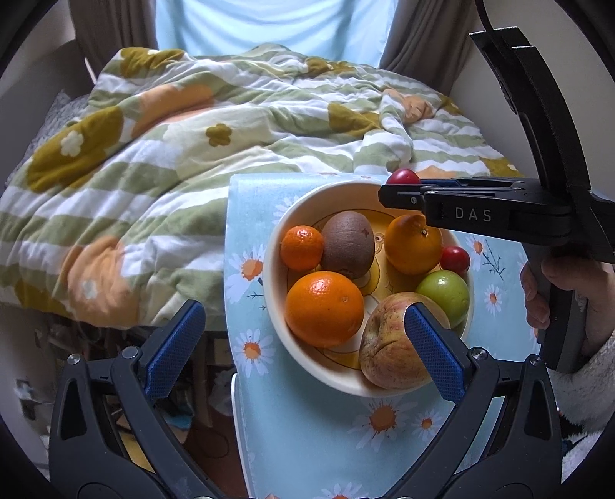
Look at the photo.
What depth does the camera see point (128, 91) at? [cm] 50.9
point (262, 108) further from lens than point (334, 293) Yes
Tell me which of point (410, 241) and point (327, 331) sits nearer to the lens. point (327, 331)
Give an estimate of the distance between point (262, 108) and point (327, 331). [cm] 58.2
